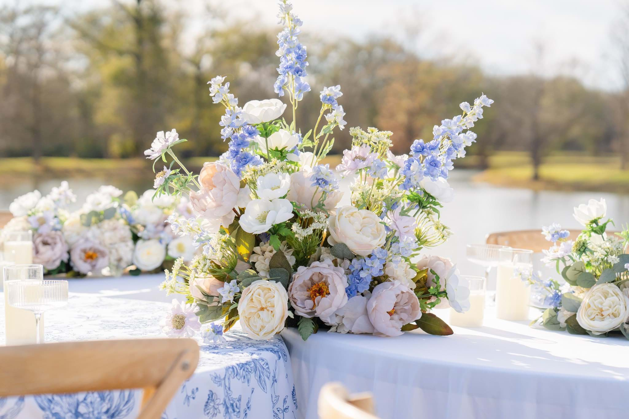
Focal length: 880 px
Tell me: the ivory candle at column 19, row 320 or the white pillar candle at column 512, row 292, which is nearer the camera?
ivory candle
Could you tell me how far apart the white pillar candle at column 512, row 292 and the ivory candle at column 19, row 320 really are in metres? Number only.
1.03
Guess how far the stemmed glass at column 36, row 296 is from the lens. Measure in metres. Number only.
1.59
Give me the depth of the pale pink peony at column 216, row 194. Measure in metres. Number only.
1.63
